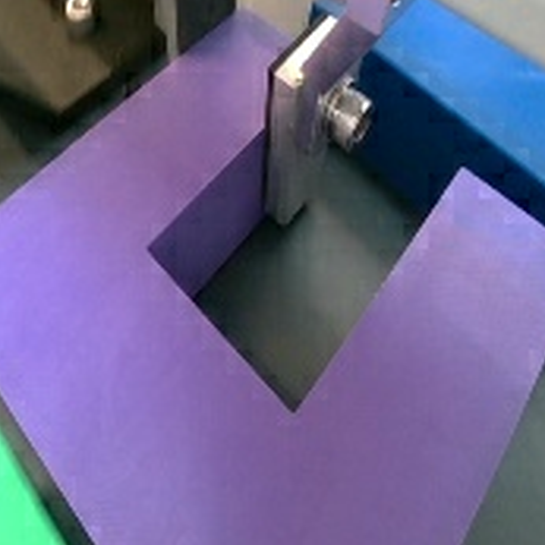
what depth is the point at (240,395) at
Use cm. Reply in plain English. 10.0 cm, roughly.
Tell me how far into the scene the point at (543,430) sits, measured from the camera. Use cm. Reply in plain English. Close to 13.2 cm.
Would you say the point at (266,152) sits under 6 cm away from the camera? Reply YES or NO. NO
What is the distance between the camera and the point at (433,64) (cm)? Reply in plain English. It's 14.0 cm away.
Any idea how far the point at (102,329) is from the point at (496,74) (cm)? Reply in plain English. Around 11.7 cm, point to point.
